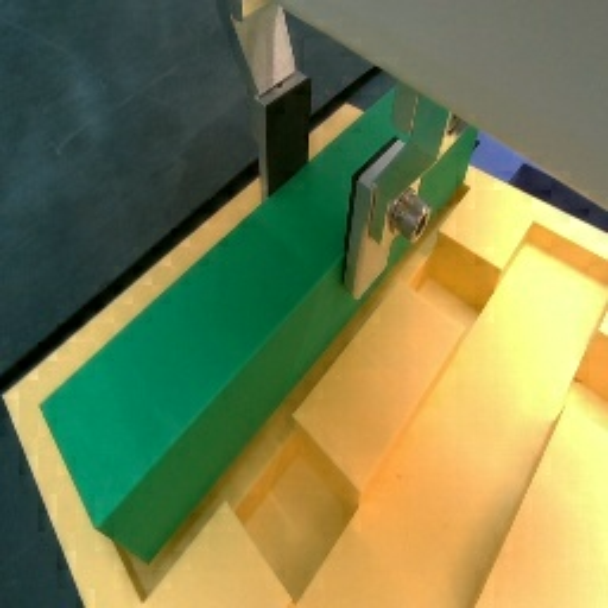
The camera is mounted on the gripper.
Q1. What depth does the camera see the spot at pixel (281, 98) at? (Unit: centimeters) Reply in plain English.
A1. Its depth is about 12.9cm.

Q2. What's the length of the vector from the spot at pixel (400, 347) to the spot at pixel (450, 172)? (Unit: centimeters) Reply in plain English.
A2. I get 7.3cm.

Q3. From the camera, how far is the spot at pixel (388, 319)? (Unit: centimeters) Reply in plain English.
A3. I'd say 16.0cm.

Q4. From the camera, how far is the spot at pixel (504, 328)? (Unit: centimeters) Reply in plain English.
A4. I'd say 16.4cm.

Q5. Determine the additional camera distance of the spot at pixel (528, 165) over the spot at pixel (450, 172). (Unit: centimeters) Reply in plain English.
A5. Something like 6.5cm.

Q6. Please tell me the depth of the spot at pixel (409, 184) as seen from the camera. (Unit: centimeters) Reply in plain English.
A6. The depth is 10.9cm.

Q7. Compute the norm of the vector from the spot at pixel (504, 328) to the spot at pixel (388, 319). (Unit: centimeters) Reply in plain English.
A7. Approximately 5.3cm.

